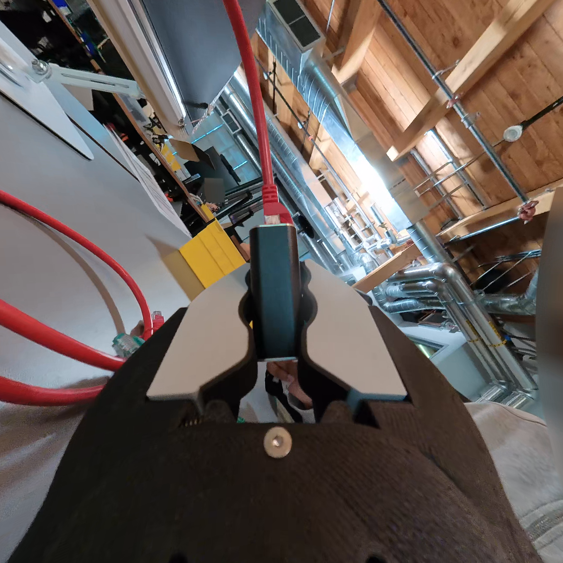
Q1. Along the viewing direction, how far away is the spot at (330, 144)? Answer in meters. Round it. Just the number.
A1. 4.53

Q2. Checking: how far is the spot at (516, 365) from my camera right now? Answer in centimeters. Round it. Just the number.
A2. 242

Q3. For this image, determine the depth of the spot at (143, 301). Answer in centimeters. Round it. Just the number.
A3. 19

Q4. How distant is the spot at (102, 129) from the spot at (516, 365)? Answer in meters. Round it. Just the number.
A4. 3.60

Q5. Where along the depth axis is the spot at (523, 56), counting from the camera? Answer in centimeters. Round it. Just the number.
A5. 181

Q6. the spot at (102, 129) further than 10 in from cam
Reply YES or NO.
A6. YES.

